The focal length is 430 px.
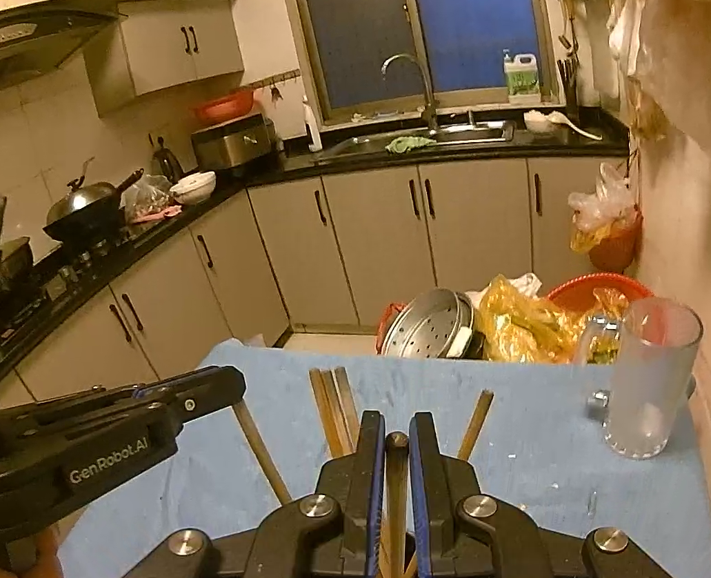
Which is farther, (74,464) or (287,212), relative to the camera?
(287,212)

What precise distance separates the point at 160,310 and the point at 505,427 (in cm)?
115.5

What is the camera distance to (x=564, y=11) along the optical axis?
124.1cm

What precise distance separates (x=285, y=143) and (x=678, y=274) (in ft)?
6.135

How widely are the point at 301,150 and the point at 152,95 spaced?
0.742 meters

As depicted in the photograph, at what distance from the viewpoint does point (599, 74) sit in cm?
120.2

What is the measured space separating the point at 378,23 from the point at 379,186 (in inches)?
35.91

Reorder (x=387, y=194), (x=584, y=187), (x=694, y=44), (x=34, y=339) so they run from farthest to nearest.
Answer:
(x=387, y=194)
(x=584, y=187)
(x=34, y=339)
(x=694, y=44)

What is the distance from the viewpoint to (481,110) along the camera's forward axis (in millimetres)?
1640

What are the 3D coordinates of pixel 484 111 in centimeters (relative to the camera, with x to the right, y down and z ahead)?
(53.5, -76.7, 164.1)

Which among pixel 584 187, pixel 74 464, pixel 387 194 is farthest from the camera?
pixel 387 194

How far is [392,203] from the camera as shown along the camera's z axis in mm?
1464

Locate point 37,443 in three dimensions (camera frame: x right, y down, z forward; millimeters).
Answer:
(-102, 46, 100)

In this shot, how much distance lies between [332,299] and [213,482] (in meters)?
1.387

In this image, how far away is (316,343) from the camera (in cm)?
188.9

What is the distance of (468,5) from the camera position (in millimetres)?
1506

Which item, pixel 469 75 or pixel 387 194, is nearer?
pixel 387 194

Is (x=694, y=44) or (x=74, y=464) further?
(x=694, y=44)

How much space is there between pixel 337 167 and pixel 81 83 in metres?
1.195

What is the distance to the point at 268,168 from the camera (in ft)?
5.576

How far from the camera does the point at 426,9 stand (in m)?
1.579

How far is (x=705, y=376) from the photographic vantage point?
516 millimetres

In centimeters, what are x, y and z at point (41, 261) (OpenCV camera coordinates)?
(-119.9, -12.1, 128.2)
